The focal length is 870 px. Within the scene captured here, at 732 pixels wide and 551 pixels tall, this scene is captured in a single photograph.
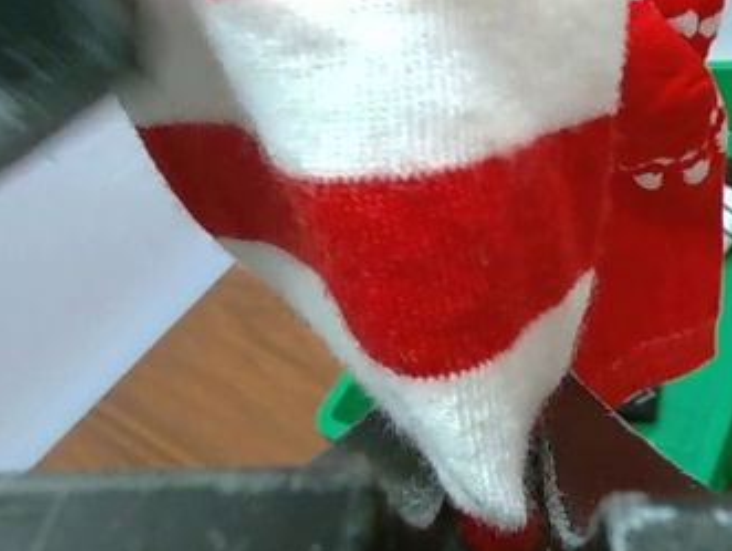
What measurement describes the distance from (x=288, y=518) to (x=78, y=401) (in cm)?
79.7

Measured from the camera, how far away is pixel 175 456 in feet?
2.23

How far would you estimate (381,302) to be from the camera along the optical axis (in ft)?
0.22

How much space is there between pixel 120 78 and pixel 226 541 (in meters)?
0.05

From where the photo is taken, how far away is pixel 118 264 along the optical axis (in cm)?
79.1

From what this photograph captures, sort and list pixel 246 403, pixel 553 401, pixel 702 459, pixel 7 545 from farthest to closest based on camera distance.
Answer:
pixel 246 403 > pixel 702 459 > pixel 553 401 > pixel 7 545

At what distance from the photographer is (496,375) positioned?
2.80 inches

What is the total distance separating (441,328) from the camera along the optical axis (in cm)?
6.7

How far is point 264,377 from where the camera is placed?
698 mm

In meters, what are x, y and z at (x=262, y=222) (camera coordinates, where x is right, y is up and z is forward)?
(-0.009, 0.005, 0.084)

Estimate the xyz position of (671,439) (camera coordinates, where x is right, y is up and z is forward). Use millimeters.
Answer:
(174, -94, 483)

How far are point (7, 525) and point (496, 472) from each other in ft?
0.15

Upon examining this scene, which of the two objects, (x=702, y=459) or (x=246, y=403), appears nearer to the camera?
(x=702, y=459)

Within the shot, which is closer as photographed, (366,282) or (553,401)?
(366,282)

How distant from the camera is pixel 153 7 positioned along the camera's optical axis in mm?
72

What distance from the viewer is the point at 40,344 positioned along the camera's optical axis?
75.9 centimetres

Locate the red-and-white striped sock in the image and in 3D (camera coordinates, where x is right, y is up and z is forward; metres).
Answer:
(423, 98), at (0.004, 0.012, 0.060)

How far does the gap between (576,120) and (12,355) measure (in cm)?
74.3
